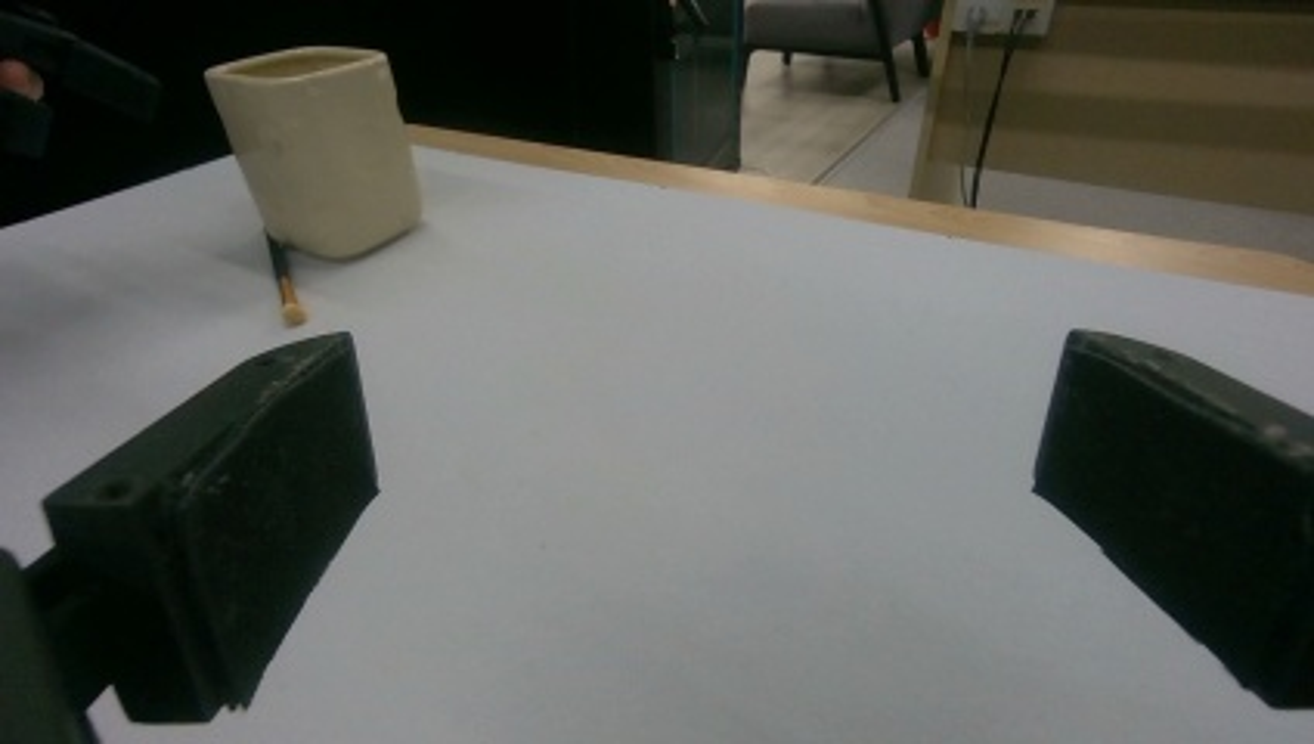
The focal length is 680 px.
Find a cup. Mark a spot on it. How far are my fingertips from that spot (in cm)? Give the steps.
Where the fingertips would meet: at (709, 410), depth ≈ 11.2 cm
Cup: at (317, 147), depth ≈ 37.4 cm
Ahead = object depth − fingertip depth = 37.4 − 11.2 = 26.2 cm
Right of the fingertips ≈ -19.7 cm
Down from the fingertips ≈ -13.1 cm
Distance = √(ahead² + right² + down²) = √(26.2² + (-19.7)² + (-13.1)²) = 35.3 cm
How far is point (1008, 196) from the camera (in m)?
1.487
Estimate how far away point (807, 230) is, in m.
0.425
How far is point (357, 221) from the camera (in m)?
0.407
